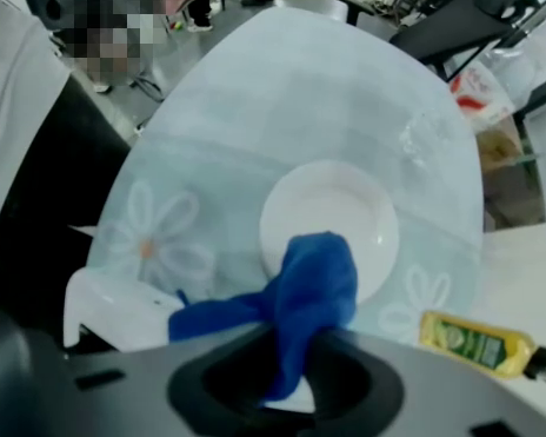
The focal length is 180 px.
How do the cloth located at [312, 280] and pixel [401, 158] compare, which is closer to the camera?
Looks like the cloth located at [312, 280].

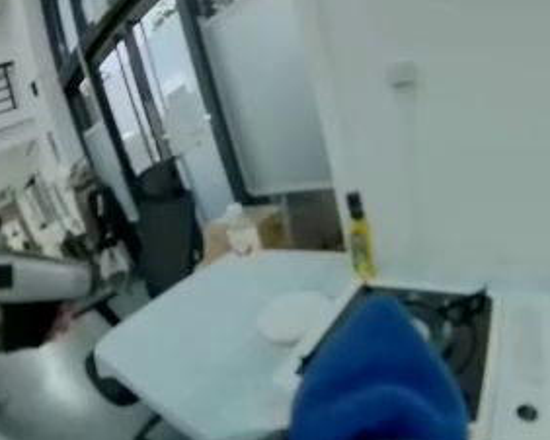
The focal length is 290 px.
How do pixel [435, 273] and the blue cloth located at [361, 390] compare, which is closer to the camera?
Looks like the blue cloth located at [361, 390].

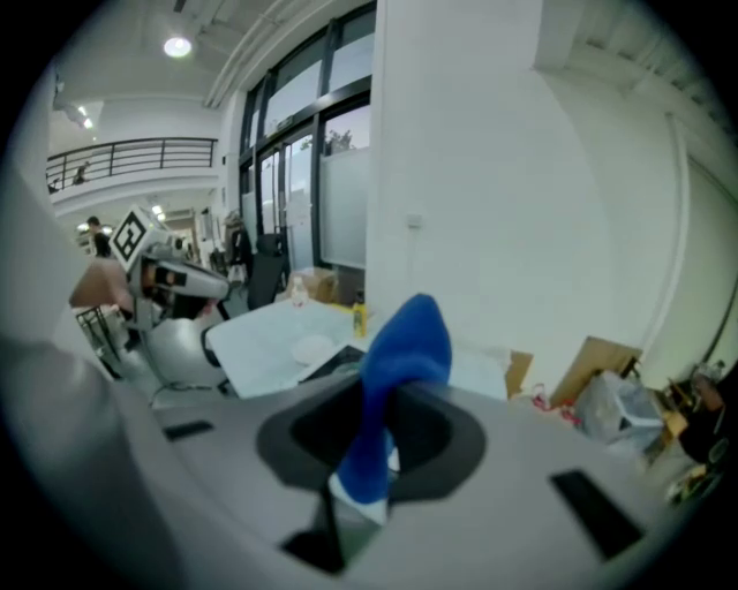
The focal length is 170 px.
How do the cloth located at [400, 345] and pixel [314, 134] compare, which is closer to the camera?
Looks like the cloth located at [400, 345].

